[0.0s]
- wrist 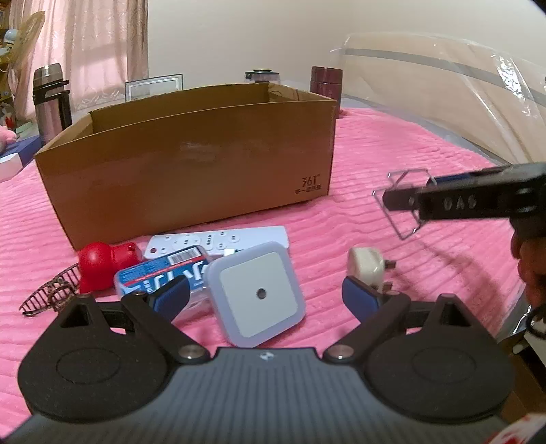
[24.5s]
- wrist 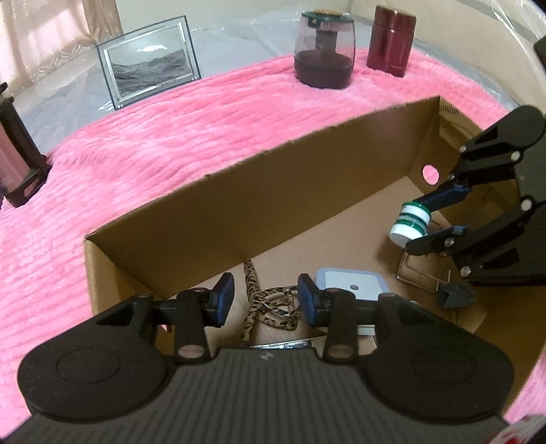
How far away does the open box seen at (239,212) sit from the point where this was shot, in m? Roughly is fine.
0.19 m
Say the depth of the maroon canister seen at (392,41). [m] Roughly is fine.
0.47 m
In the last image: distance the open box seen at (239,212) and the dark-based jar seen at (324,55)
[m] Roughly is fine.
0.41 m
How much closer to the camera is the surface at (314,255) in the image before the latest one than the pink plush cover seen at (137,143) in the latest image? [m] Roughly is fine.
0.10 m
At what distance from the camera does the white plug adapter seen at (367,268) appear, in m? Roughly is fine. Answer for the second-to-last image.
0.18 m
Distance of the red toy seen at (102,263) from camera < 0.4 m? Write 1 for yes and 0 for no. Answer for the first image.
1
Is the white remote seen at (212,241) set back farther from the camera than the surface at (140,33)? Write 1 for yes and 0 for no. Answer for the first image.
0
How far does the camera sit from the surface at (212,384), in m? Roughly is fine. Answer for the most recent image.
0.05 m
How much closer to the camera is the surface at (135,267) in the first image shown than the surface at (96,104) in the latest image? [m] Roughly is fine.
0.32 m
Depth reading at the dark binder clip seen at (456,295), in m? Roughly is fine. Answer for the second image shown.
0.20 m
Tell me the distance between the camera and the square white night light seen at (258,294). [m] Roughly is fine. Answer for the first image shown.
0.17 m
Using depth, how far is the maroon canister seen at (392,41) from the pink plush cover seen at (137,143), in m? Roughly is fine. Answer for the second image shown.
0.63 m
